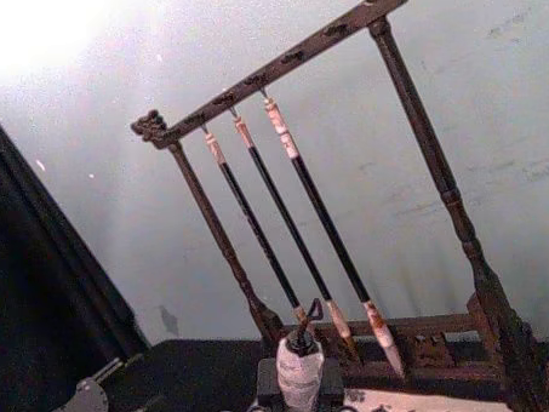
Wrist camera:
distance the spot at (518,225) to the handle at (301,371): 35.6 cm
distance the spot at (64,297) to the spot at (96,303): 6.6 cm
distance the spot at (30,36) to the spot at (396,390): 75.7 cm
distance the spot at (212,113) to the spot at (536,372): 34.1 cm
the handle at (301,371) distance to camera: 13.7 cm
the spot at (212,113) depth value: 43.0 cm
